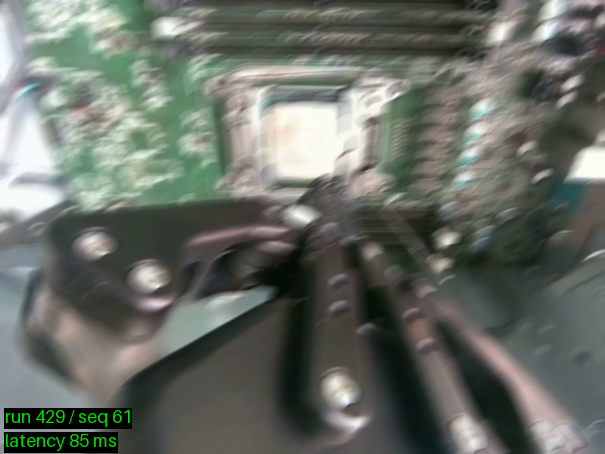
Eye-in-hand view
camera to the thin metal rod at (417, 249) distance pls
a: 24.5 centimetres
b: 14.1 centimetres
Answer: a
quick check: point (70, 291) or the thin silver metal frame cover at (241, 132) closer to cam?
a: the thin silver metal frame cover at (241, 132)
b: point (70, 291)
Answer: b
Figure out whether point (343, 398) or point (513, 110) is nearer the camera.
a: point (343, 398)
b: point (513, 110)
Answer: a
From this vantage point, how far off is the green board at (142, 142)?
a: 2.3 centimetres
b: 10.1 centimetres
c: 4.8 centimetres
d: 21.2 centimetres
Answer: d
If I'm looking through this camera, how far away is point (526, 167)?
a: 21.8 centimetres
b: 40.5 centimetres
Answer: a
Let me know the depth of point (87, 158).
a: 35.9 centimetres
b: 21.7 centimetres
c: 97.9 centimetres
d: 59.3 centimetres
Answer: b
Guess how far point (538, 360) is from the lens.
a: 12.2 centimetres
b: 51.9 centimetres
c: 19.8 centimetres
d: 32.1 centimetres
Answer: c
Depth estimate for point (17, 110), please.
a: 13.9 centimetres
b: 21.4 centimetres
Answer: b
